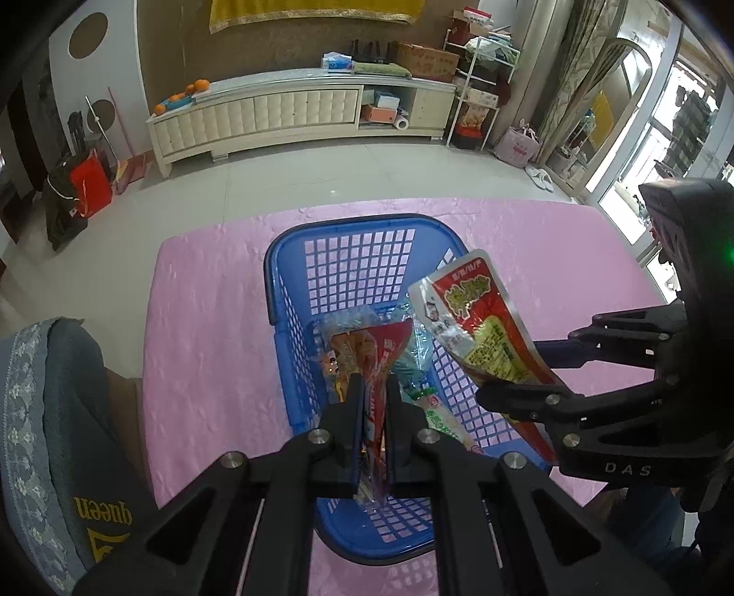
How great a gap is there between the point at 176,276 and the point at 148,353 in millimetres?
117

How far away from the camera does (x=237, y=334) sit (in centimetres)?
29.8

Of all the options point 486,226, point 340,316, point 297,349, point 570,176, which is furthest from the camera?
point 570,176

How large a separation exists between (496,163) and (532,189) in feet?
0.980

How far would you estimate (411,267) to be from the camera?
0.933 feet

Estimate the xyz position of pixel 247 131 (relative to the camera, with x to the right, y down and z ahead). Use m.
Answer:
(-0.615, -0.879, 1.097)

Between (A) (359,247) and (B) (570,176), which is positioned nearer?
(A) (359,247)

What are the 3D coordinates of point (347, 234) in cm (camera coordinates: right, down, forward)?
(-2.1, -6.4, 23.9)

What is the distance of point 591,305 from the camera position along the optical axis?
0.382 meters

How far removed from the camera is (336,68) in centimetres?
107.8

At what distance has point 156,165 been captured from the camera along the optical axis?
1.158 meters

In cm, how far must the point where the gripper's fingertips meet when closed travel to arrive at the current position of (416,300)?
6.2

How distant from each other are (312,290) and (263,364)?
0.331ft

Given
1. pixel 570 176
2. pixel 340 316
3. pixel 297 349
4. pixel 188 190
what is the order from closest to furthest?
pixel 297 349
pixel 340 316
pixel 188 190
pixel 570 176

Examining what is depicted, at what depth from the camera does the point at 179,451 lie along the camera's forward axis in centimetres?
21.7

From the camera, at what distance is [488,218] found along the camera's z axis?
42.5 cm

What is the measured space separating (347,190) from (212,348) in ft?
3.421

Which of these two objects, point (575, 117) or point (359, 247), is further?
point (575, 117)

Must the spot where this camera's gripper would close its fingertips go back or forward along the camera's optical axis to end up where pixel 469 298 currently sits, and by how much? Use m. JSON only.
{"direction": "forward", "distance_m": 0.039}

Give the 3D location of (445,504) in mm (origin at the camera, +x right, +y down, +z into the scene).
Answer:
(17, 47, 53)

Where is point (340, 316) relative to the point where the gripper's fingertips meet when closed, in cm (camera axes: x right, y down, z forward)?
(-3.2, -2.6, 16.6)

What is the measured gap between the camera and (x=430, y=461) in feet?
0.237

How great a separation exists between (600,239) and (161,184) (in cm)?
180.6

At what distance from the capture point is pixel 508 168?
155.6cm

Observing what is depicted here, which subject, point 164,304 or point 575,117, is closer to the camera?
point 164,304

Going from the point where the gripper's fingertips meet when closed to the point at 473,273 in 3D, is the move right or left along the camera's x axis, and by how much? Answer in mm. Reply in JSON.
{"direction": "right", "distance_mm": 66}

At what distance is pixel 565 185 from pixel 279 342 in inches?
88.93
